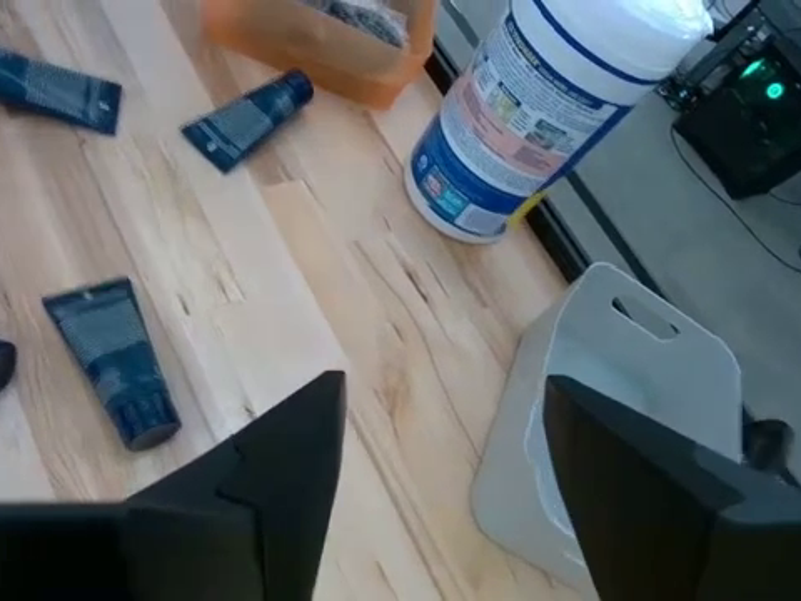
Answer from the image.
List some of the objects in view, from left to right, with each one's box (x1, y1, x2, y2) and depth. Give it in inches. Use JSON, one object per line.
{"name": "dark blue tube", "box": [43, 279, 180, 451], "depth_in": 11.6}
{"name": "dark blue tube", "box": [182, 70, 314, 174], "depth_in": 15.4}
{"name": "orange plastic container", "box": [202, 0, 436, 109], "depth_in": 17.3}
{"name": "white plastic bin", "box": [472, 264, 741, 599], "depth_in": 16.8}

